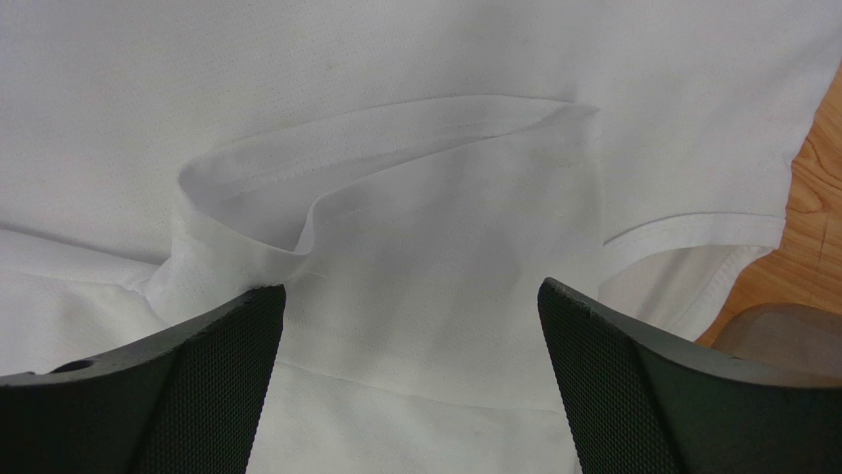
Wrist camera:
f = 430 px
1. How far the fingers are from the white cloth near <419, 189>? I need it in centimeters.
3.6
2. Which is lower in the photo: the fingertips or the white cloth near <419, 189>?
the fingertips
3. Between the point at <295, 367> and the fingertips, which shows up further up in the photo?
the fingertips
